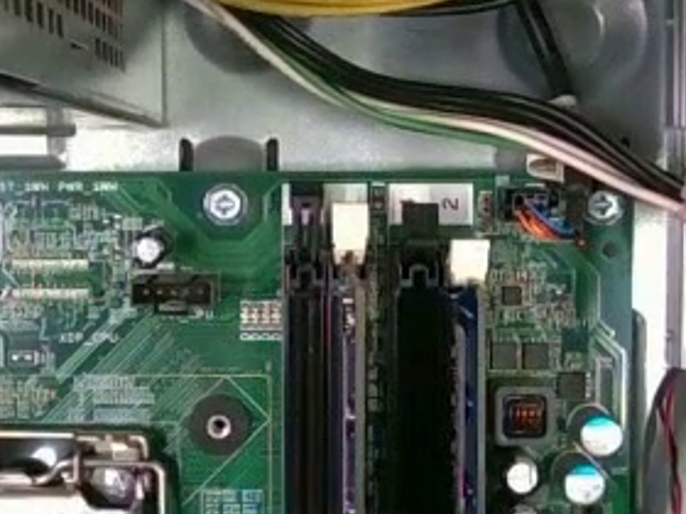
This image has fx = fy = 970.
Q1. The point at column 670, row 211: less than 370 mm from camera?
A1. yes

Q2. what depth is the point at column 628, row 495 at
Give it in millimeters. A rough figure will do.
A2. The depth is 190 mm.

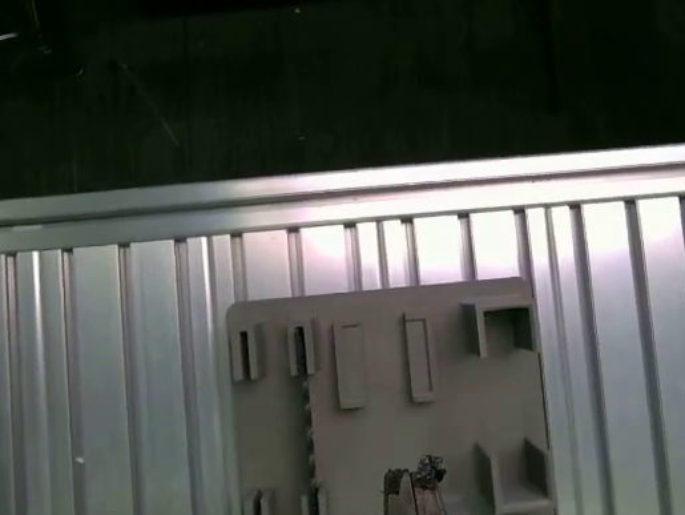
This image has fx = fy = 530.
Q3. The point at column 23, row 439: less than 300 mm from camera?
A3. no

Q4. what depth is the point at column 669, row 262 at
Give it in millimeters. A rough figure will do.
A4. The depth is 354 mm.

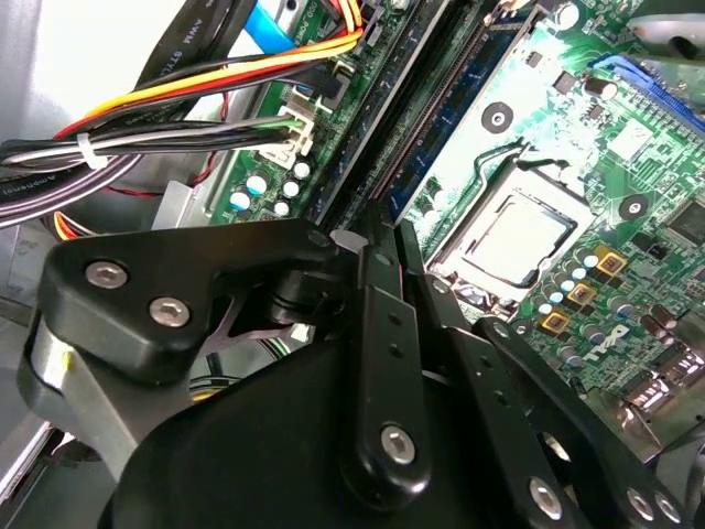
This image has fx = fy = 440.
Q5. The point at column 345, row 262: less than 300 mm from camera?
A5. yes

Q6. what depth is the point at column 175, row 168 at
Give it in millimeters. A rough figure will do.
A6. The depth is 187 mm.

